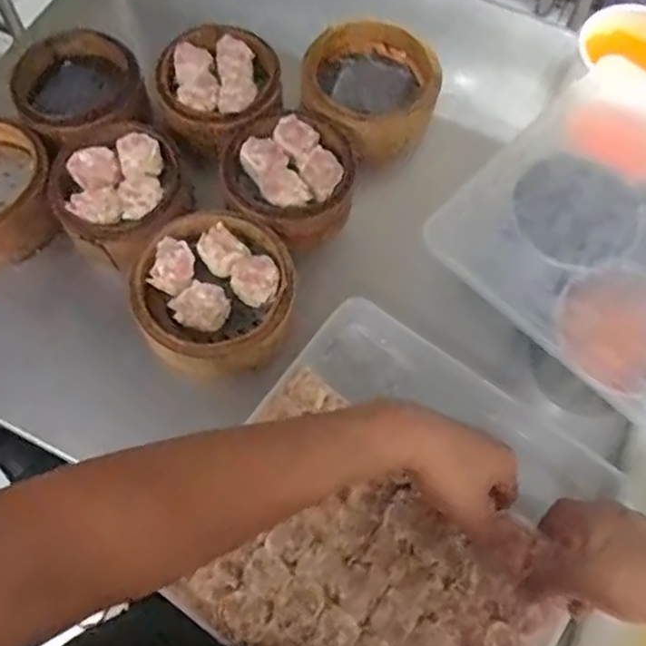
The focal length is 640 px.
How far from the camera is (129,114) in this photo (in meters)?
0.626

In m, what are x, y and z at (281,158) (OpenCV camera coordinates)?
(-0.039, -0.156, 0.607)

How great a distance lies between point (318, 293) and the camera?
65.4 cm

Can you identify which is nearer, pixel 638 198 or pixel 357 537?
pixel 357 537

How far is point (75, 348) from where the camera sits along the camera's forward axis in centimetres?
72.8

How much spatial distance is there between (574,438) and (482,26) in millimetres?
514

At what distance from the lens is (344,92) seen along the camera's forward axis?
671 millimetres

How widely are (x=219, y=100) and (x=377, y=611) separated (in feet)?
1.593

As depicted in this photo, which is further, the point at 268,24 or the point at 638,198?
the point at 268,24

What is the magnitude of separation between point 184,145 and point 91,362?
11.46 inches

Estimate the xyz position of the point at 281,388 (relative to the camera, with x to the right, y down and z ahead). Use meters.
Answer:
(-0.036, 0.058, 0.562)

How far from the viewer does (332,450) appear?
0.407 m

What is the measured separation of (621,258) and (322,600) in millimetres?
384

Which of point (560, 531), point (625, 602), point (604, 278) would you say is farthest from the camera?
point (604, 278)

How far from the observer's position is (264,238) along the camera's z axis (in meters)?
0.581

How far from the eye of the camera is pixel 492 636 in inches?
18.92

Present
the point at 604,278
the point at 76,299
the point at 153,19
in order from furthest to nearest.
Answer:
the point at 153,19 → the point at 76,299 → the point at 604,278

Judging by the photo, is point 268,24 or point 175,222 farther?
point 268,24

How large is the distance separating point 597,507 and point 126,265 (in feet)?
1.453

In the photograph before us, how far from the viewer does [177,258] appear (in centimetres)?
56.8

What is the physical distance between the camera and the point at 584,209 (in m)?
0.569

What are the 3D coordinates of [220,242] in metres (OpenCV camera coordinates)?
(-0.092, -0.072, 0.572)
